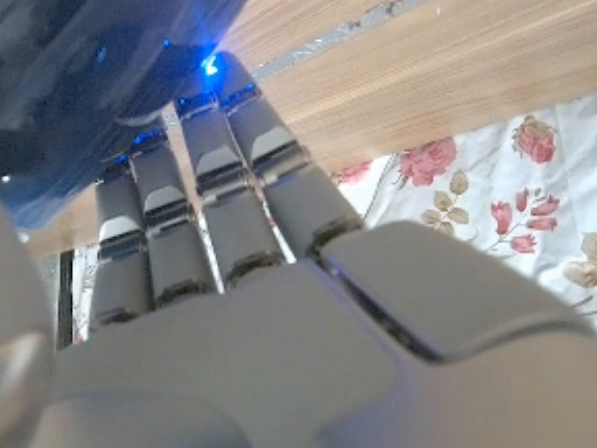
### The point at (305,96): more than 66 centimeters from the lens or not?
nope

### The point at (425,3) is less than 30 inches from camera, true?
yep

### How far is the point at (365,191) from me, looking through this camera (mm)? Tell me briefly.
The distance from the camera to the point at (365,191) is 623 millimeters.

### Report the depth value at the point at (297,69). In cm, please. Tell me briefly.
The estimated depth of the point at (297,69) from the camera is 39.3 centimeters.

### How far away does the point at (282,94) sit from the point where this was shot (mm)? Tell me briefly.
The point at (282,94) sits 425 millimeters from the camera.

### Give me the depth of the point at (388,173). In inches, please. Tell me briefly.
The depth of the point at (388,173) is 24.1 inches.

